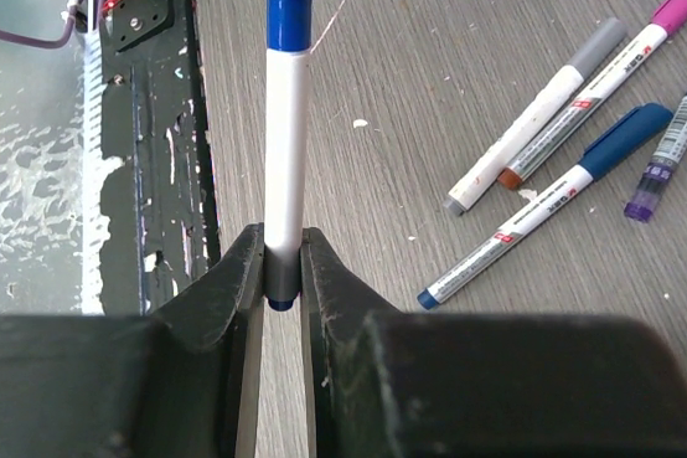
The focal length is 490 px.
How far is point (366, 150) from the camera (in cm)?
29.5
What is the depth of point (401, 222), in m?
0.27
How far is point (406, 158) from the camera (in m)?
0.28
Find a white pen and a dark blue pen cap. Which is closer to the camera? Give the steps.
White pen: pixel (611, 32), depth ≈ 23.6 cm
Dark blue pen cap: pixel (645, 122), depth ≈ 21.5 cm
Comparison: 21.5 < 23.6
Answer: dark blue pen cap
